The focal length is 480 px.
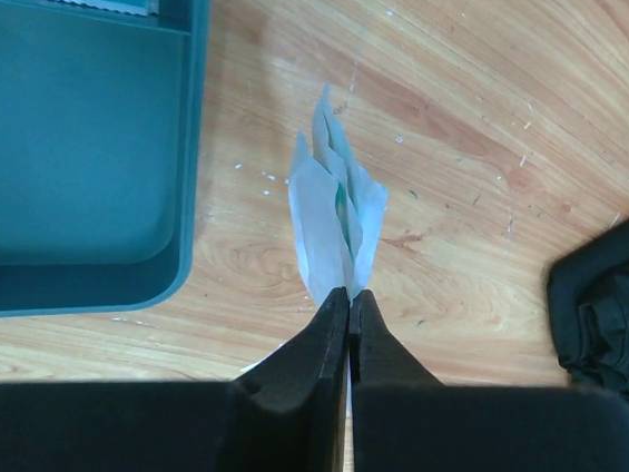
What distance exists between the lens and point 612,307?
0.293 m

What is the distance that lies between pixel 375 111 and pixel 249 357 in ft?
0.491

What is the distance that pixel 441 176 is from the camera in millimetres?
244

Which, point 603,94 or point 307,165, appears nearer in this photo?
point 307,165

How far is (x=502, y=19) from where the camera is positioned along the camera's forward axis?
8.22 inches

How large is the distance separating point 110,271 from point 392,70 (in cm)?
14.8

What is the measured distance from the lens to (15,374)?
0.234m

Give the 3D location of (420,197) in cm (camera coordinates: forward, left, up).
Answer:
(24.7, -5.6, 2.0)

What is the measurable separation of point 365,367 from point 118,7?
143 millimetres

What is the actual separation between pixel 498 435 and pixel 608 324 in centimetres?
33.3

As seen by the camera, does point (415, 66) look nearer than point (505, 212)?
Yes

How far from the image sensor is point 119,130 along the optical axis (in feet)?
0.625

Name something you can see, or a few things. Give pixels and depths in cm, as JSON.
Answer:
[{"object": "shallow dark-teal plastic tray", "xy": [190, 140], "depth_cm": 17.3}]

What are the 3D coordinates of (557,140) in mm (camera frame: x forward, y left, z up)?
(254, -136, 53)

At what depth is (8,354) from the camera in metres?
0.228

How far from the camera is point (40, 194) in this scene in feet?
0.638

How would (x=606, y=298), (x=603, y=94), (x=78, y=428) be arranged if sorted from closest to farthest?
(x=78, y=428), (x=603, y=94), (x=606, y=298)

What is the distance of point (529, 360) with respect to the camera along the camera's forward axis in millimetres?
359
